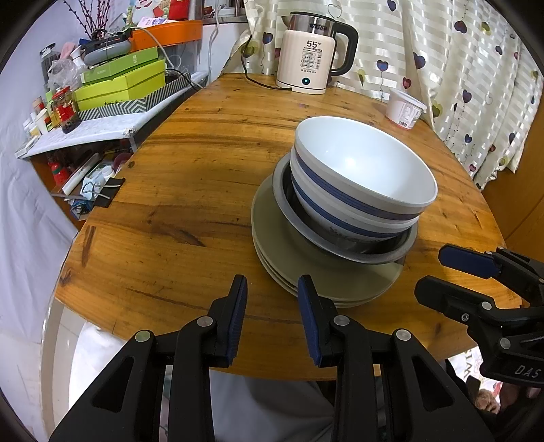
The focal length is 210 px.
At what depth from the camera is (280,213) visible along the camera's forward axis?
0.576 ft

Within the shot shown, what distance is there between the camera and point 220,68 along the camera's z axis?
592 millimetres

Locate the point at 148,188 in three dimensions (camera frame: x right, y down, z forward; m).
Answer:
(-0.149, -0.049, 0.223)

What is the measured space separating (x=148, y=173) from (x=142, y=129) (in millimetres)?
237

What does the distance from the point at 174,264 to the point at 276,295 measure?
0.094 m

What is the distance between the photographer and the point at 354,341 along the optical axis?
6.5cm

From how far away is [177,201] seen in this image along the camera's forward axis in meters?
0.215

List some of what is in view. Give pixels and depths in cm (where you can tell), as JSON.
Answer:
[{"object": "metal bowl", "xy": [343, 243]}, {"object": "round wooden table", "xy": [190, 204], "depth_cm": 21.4}]

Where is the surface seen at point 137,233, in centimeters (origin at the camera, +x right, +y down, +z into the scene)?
(-13.8, 0.5, 18.7)

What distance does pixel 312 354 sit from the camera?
72mm

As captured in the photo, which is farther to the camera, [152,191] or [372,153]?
[152,191]

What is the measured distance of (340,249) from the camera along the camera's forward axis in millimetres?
121

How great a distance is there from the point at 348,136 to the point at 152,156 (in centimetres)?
26.1

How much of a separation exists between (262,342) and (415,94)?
90.2cm

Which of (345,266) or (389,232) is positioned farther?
(345,266)

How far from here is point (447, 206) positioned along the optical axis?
0.267 meters

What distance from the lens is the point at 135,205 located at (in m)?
0.206

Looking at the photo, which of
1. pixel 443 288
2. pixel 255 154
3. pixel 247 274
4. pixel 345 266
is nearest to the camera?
pixel 443 288
